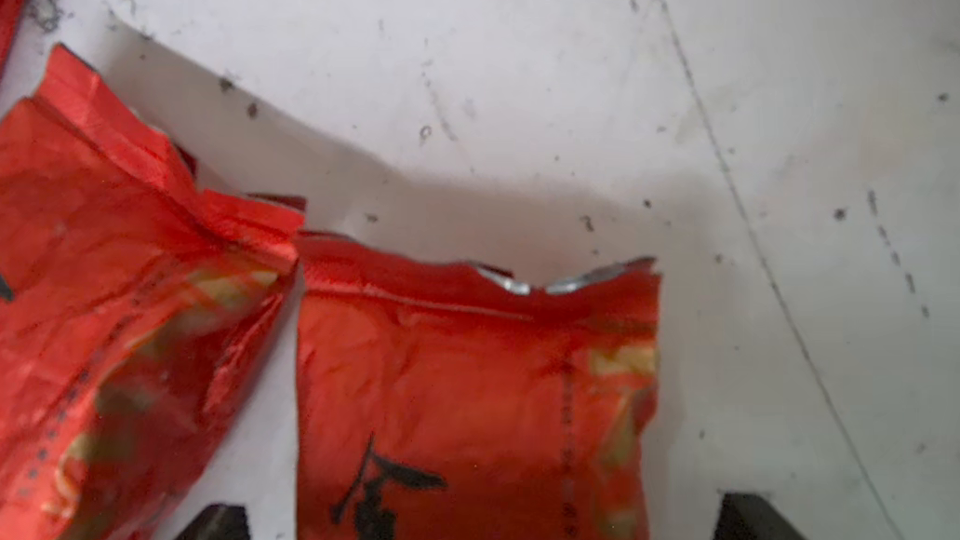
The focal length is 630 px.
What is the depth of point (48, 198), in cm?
9.8
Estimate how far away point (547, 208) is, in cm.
10.8
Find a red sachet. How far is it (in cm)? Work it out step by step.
Pixel: (476, 388)
Opposite edges: (298, 491), (641, 491)
Size in the image = 641 − 298 = 343 px
Real size ≈ 4.8 cm
Depth = focal length × real size / size in the image = 630 × 4.8 / 343 = 8.8 cm
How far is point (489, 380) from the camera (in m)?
0.09
